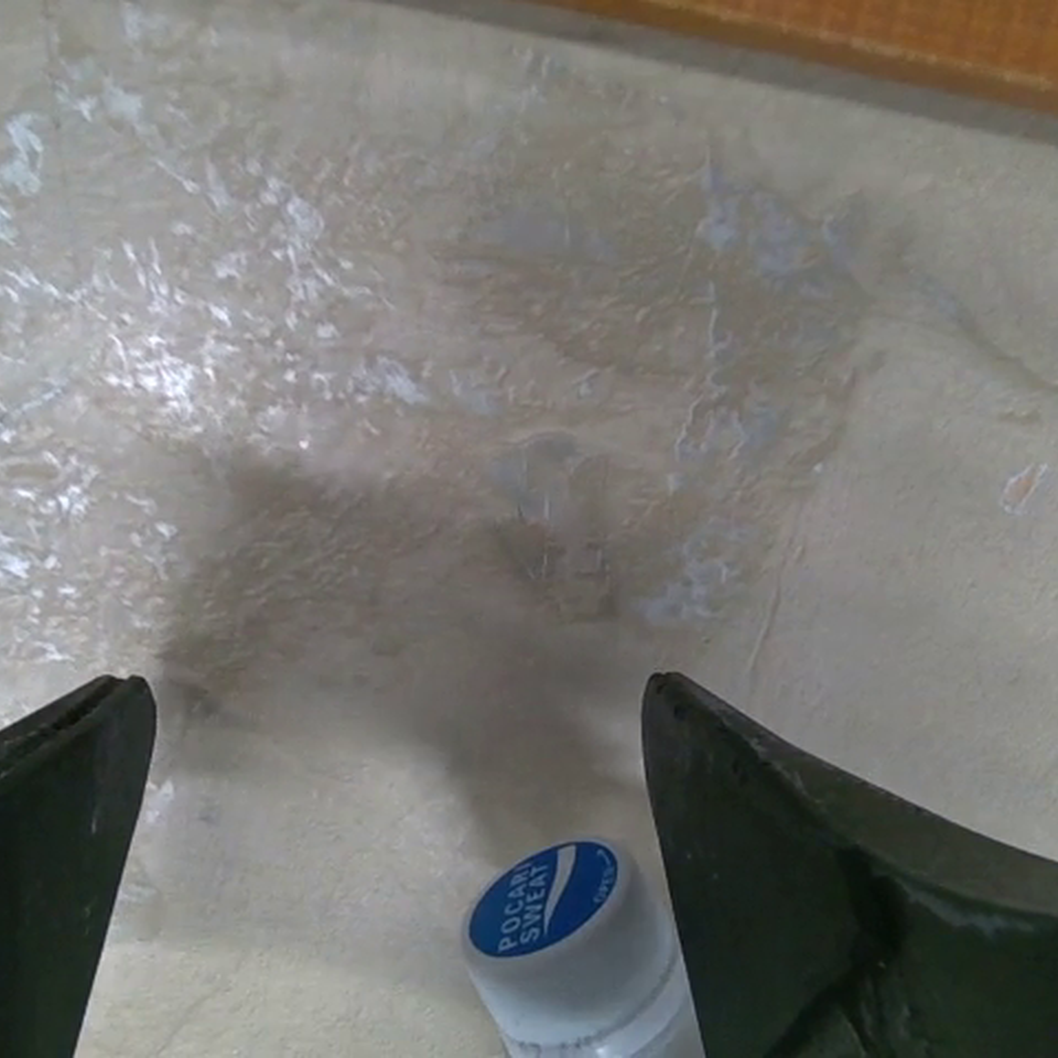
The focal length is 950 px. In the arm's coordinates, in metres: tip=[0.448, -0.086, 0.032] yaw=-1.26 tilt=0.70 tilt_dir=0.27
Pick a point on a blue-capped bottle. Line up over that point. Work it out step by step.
Blue-capped bottle: pixel (574, 959)
Spot straight below the gripper: (395, 665)
Offset right in the picture ≈ 0.026 m
Offset up in the picture ≈ -0.036 m
Picture right, in the arm's axes = (cos(yaw), sin(yaw)) = (cos(-1.26), sin(-1.26)) = (0.306, -0.952)
Picture up, in the arm's axes = (-sin(yaw), cos(yaw)) = (0.952, 0.306)
Move = offset right * picture right + offset up * picture up = 0.026 * (0.306, -0.952) + (-0.036) * (0.952, 0.306) = (-0.026, -0.036) m
Goal = tip + move = (0.448, -0.086) + (-0.026, -0.036) = (0.422, -0.122) m
Distance to move = sqrt((-0.026)^2 + (-0.036)^2) = 0.044 m
Lined up before the move (within 0.02 m)? 0.044 >= 0.02, so no
